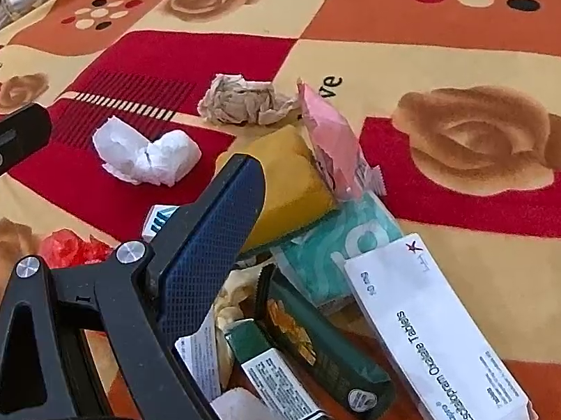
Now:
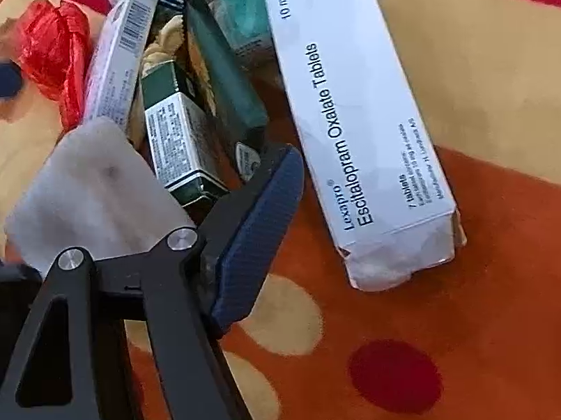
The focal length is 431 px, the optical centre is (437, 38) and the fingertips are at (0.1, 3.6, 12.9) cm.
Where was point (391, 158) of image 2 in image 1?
[478, 379]
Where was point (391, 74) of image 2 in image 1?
[465, 324]
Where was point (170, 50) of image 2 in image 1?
[235, 304]
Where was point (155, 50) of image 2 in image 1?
[224, 305]
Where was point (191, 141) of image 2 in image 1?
[302, 389]
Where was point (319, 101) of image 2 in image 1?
[417, 352]
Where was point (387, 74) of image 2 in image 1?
[462, 325]
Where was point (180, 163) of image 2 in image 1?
[298, 407]
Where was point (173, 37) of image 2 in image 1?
[238, 294]
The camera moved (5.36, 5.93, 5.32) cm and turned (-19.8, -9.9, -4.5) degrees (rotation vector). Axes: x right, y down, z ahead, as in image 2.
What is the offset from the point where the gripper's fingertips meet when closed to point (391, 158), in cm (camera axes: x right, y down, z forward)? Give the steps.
In image 1: (478, 379)
Lens distortion: noticeable, but triangulation still works here
Corrected for the turn = (478, 379) rotated by (19.8, 9.9, 4.5) degrees = (524, 192)
Disparity in x = 524 - 391 = 133 px
Pixels from centre = 524 - 437 = 87 px
Depth = (focal length * move right - pixels from centre * move ahead) / disparity = (431 * 5.36 - 87 * 5.32) / 133 = (2310.16 - 462.84) / 133 = 1847.32 / 133 = 13.9 cm
Right of the camera = (x - centre x) * depth / focal length = (391 - 437) * 13.9 / 431 = -1.5 cm
Down from the camera = (y - centre y) * depth / focal length = (158 - 38) * 13.9 / 431 = 3.9 cm
Offset = (right, down, depth) - fingertips = (-1.5, 3.9, 13.9) - (0.1, 3.6, 12.9) = (-1.6, 0.3, 1.0) cm
Would the fingertips close on that exact spot? maybe
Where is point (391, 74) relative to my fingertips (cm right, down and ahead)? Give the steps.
In image 1: (465, 324)
Lens distortion: noticeable, but triangulation still works here
Corrected for the turn = (465, 324) rotated by (19.8, 9.9, 4.5) degrees = (518, 151)
Disparity in x = 518 - 391 = 127 px
Pixels from centre = 518 - 437 = 81 px
Depth = (focal length * move right - pixels from centre * move ahead) / disparity = (431 * 5.36 - 81 * 5.32) / 127 = (2310.16 - 430.92) / 127 = 1879.24 / 127 = 14.8 cm
Right of the camera = (x - centre x) * depth / focal length = (391 - 437) * 14.8 / 431 = -1.6 cm
Down from the camera = (y - centre y) * depth / focal length = (74 - 38) * 14.8 / 431 = 1.2 cm
Offset = (right, down, depth) - fingertips = (-1.6, 1.2, 14.8) - (0.1, 3.6, 12.9) = (-1.7, -2.4, 1.9) cm
Would the fingertips close on that exact spot? no
